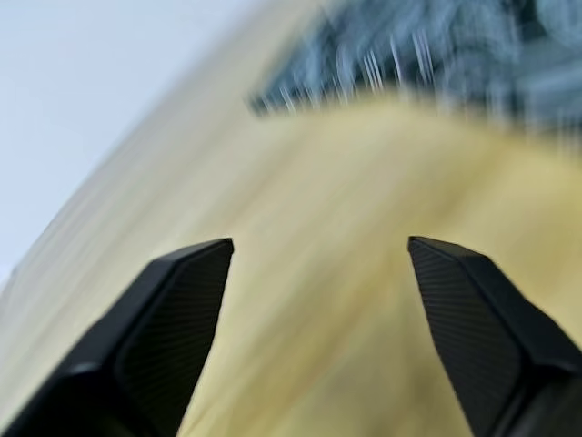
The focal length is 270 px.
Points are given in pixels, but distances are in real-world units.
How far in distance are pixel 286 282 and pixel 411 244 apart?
84 mm

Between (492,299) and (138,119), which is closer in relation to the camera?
(492,299)

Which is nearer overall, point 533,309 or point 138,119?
point 533,309

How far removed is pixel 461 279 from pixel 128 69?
72.3 cm

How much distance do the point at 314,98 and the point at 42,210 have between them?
0.65 metres

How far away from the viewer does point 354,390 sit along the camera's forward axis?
0.376 feet

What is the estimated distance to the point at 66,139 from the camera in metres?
0.56

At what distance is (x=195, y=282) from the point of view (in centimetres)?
7.3

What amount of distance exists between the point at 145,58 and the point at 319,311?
2.237 feet

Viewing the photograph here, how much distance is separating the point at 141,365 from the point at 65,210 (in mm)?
735

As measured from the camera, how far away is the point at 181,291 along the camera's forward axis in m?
0.07

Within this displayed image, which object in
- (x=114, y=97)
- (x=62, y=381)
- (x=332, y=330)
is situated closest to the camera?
(x=62, y=381)

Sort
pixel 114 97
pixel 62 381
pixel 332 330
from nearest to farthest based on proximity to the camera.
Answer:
1. pixel 62 381
2. pixel 332 330
3. pixel 114 97

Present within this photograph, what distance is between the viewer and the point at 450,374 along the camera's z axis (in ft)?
0.24

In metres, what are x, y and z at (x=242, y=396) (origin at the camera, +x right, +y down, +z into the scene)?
(-0.028, 0.080, 0.139)

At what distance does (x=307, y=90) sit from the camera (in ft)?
0.85

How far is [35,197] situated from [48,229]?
0.08m

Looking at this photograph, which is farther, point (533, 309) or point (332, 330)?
point (332, 330)

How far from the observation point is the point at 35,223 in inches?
23.04

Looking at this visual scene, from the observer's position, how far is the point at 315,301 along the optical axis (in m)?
0.15

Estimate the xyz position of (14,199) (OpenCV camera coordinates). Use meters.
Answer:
(-0.574, -0.075, 0.551)

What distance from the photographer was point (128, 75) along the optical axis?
22.38 inches

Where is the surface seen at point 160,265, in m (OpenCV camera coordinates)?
(-0.034, 0.007, 0.068)
